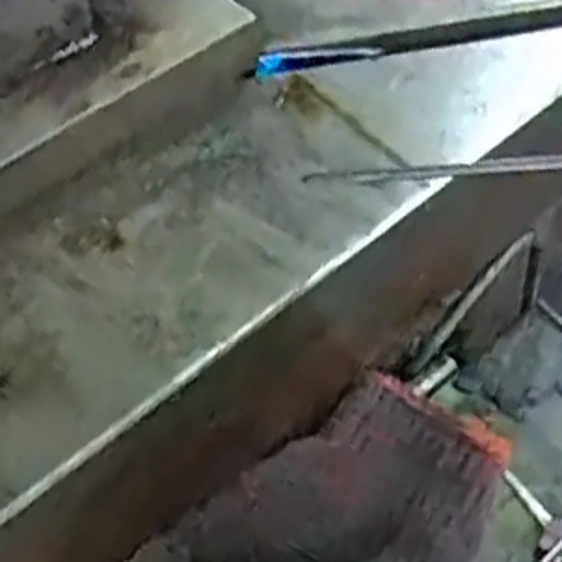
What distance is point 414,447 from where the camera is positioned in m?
0.510

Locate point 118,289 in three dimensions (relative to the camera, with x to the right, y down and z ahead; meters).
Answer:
(-0.065, 0.003, 0.423)

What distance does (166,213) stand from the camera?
1.473ft

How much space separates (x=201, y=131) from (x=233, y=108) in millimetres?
19

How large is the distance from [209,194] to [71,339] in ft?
0.298

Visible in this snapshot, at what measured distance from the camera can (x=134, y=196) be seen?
0.454m

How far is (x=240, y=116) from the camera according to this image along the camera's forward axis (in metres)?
0.485

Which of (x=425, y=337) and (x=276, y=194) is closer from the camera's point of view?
(x=276, y=194)

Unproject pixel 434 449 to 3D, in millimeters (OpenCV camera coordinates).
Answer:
(74, 81, 509)

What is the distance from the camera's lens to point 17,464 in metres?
0.375

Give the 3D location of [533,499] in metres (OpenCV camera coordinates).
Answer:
(0.127, 0.110, 0.528)

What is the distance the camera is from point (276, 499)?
48.3cm

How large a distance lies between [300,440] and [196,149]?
14.5cm

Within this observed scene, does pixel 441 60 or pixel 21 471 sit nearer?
pixel 21 471

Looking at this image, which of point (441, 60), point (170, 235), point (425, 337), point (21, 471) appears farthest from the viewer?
point (425, 337)

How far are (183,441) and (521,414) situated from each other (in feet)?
0.613

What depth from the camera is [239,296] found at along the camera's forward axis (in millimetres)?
418

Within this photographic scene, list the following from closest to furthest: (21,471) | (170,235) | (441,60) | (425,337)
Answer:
(21,471)
(170,235)
(441,60)
(425,337)

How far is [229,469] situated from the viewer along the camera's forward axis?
1.588 feet

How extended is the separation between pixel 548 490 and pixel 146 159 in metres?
0.261

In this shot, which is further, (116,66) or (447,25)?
(447,25)

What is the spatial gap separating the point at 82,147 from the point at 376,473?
204 millimetres

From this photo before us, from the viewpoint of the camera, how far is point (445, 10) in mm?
538
